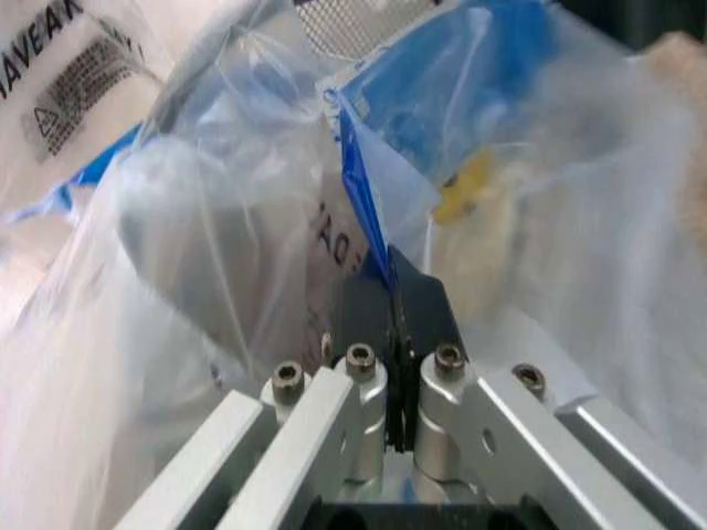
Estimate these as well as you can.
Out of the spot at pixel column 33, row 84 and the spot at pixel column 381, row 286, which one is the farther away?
Comparing how far the spot at pixel column 33, row 84 and the spot at pixel column 381, row 286 are from the camera, the farther is the spot at pixel column 33, row 84.

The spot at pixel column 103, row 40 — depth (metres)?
The photo places the spot at pixel column 103, row 40 at a depth of 0.341 meters.

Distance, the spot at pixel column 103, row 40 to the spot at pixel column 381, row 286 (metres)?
The segment joining the spot at pixel column 103, row 40 and the spot at pixel column 381, row 286 has a length of 0.376 meters.

